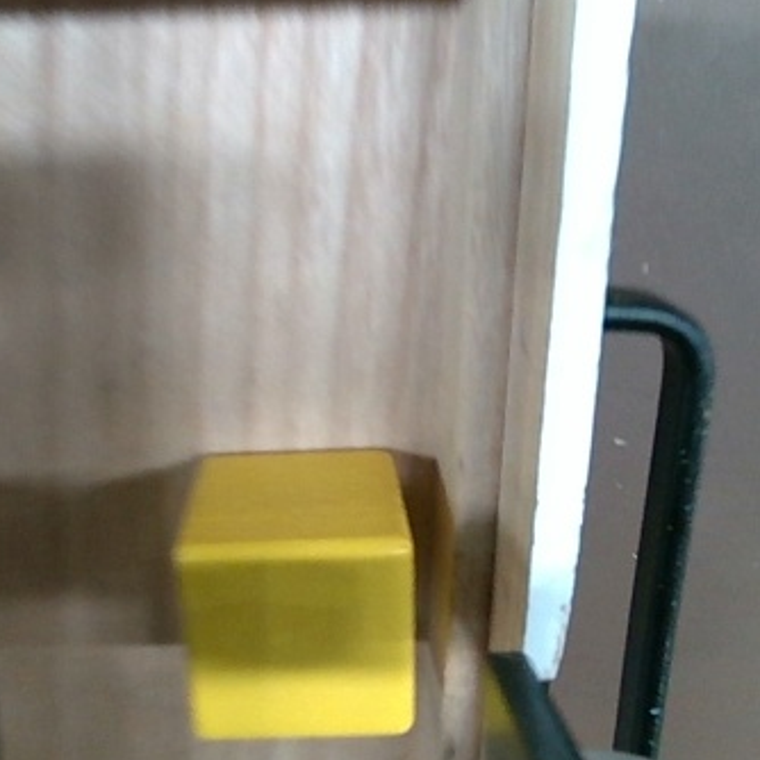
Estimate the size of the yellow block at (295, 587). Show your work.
Actual size ≈ 5.7 cm
Edge pixels: (291, 453), (300, 737)
Size in pixels = √((300 − 291)² + (737 − 453)²) = 284 px
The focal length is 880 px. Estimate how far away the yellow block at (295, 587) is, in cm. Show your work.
Depth = focal length × actual size / size in pixels = 880 × 5.7 / 284 = 17.7 cm
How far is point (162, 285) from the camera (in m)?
0.185
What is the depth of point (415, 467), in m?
0.195
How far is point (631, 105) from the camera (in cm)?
30.7
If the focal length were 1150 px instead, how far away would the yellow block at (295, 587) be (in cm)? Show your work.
Depth = focal length × actual size / size in pixels = 1150 × 5.7 / 284 = 23.1 cm
